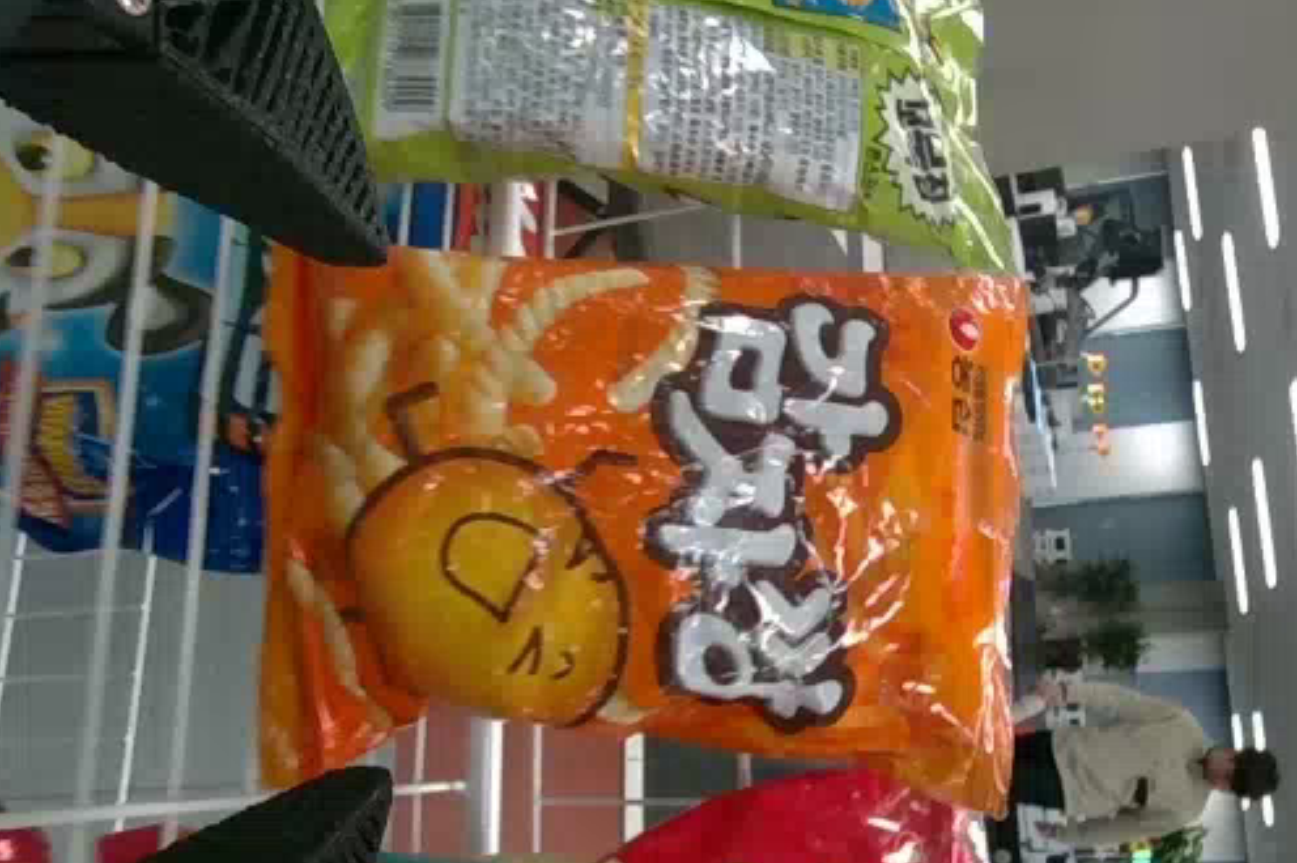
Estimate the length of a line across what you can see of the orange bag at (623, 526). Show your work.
Actual size ≈ 21.2 cm
Endpoints: (268, 514), (1010, 541)
Size in pixels = sqrt((1010 - 268)^2 + (541 - 514)^2) = 742 px
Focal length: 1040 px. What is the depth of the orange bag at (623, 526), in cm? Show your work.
Depth = focal length * actual size / size in pixels = 1040 * 21.2 / 742 = 29.7 cm
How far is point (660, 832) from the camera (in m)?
0.29
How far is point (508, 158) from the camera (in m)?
0.33
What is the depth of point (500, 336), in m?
0.28
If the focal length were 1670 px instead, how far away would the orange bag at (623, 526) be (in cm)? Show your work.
Depth = focal length * actual size / size in pixels = 1670 * 21.2 / 742 = 47.7 cm
